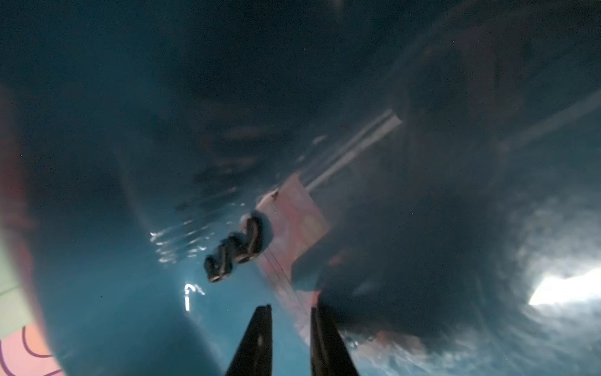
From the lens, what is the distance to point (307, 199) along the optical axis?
0.086 metres

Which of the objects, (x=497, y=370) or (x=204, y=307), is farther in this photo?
(x=204, y=307)

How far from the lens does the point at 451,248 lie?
0.066 metres

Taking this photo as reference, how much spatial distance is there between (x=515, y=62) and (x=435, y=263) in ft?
0.166

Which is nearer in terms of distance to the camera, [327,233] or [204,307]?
[327,233]

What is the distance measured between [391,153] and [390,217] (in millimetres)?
19

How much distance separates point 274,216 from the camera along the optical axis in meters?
0.097

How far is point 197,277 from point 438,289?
0.131 meters

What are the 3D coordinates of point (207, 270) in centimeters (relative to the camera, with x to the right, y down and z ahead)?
(-5.4, 4.4, 12.8)

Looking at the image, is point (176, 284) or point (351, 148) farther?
point (176, 284)

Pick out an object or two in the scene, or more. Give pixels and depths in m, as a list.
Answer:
- wing nuts (236, 249): 0.111 m

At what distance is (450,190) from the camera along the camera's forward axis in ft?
0.203

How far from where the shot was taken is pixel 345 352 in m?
0.067

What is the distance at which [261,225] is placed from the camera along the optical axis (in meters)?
0.102

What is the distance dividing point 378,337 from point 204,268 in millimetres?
98

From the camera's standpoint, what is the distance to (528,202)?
0.179 ft

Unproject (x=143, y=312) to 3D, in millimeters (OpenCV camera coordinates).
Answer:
(-101, 74, 140)

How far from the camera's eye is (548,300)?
5.8 centimetres
